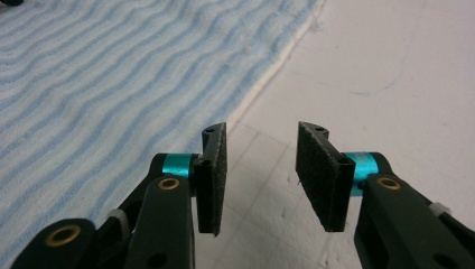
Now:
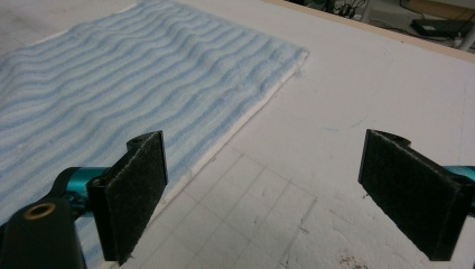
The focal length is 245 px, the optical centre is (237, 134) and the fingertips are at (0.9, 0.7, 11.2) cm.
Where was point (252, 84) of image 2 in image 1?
[262, 45]
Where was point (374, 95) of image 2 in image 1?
[408, 47]
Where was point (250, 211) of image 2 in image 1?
[275, 202]
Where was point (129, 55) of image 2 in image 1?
[109, 20]
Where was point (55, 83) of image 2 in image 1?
[23, 61]
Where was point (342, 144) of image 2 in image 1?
[376, 110]
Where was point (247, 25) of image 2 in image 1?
out of view
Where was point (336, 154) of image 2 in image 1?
[370, 123]
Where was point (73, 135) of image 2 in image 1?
[52, 125]
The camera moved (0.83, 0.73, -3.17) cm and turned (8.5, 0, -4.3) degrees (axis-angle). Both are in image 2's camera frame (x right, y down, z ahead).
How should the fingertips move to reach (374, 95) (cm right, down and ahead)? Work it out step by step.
In image 1: (408, 47)
Lens distortion: small
With the camera's turn undone = (408, 47) rotated by (-8.5, 0, 4.3) degrees = (406, 98)
Parallax in x = 406 − 374 = 32 px
Pixels from centre = 406 − 237 = 169 px
Depth = (focal length × move right − pixels from centre × move ahead) / parallax = (245 × 0.83 − 169 × (-3.17)) / 32 = (203.35 − (-535.73)) / 32 = 739.08 / 32 = 23.1 cm
Right of the camera ≈ 13.1 cm
Down from the camera ≈ -3.7 cm
Offset = (right, down, depth) − fingertips = (13.1, -3.7, 23.1) − (0.9, 0.7, 11.2) = (12.2, -4.4, 11.9) cm
Between the fingers? no
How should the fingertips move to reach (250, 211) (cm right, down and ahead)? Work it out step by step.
In image 1: (275, 202)
Lens distortion: small
With the camera's turn undone = (275, 202) rotated by (-8.5, 0, 4.3) degrees = (270, 246)
Parallax in y = 246 − 211 = 35 px
Pixels from centre = 246 − 134 = 112 px
Depth = (focal length × move down − pixels from centre × move ahead) / parallax = (245 × 0.73 − 112 × (-3.17)) / 35 = (178.85 − (-355.04)) / 35 = 533.89 / 35 = 15.3 cm
Right of the camera = (x − centre x) × depth / focal length = (250 − 237) × 15.3 / 245 = 0.8 cm
Down from the camera = (y − centre y) × depth / focal length = (211 − 134) × 15.3 / 245 = 4.8 cm
Offset = (right, down, depth) − fingertips = (0.8, 4.8, 15.3) − (0.9, 0.7, 11.2) = (-0.1, 4.1, 4.1) cm
Between the fingers? no
